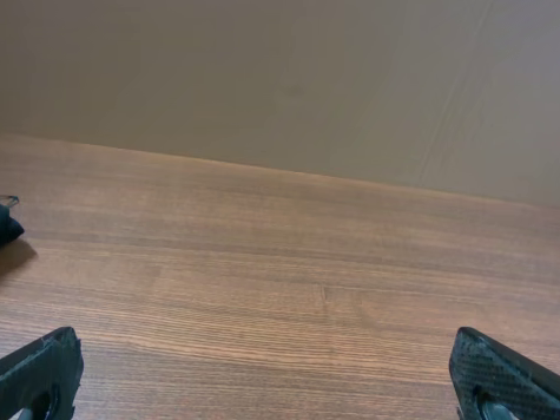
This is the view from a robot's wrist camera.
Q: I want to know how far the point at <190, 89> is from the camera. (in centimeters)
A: 55.8 centimeters.
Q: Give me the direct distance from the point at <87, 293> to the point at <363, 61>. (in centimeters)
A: 45.4 centimeters.
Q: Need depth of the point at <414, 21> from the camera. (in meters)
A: 0.514 meters.
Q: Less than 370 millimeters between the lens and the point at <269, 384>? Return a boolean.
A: True
